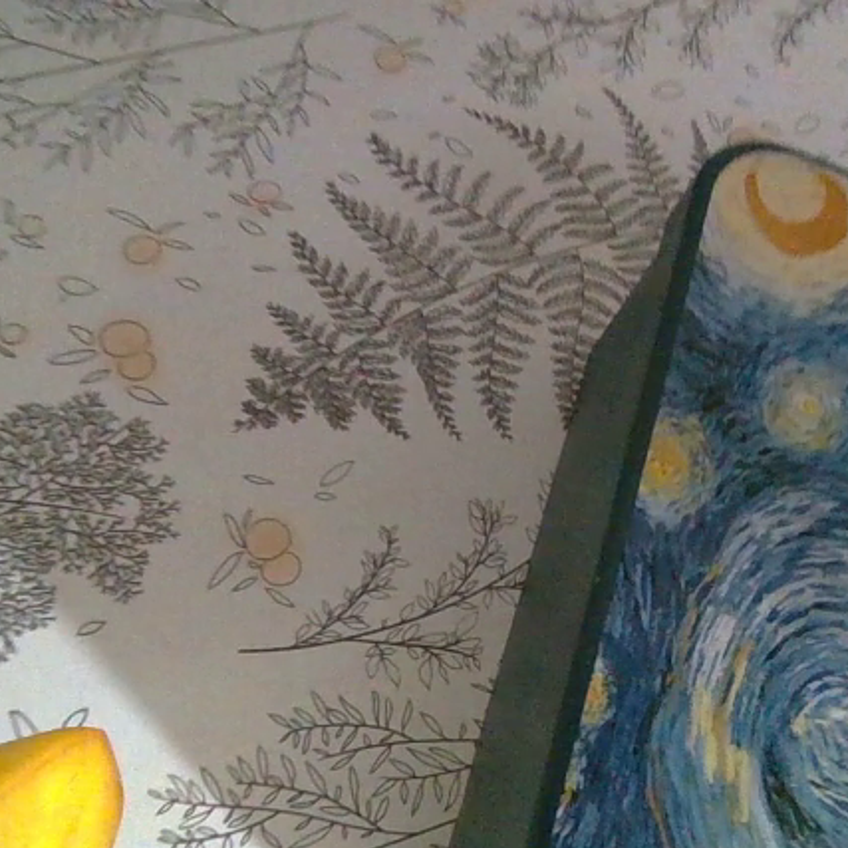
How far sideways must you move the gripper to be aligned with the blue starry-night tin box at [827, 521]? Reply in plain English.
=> To line the gripper up with the blue starry-night tin box at [827, 521], it needs to move 50 millimeters right.
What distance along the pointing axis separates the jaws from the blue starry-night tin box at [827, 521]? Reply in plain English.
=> Moving straight along its axis, the tool tip reaches the level of the blue starry-night tin box at [827, 521] after 34 millimeters.
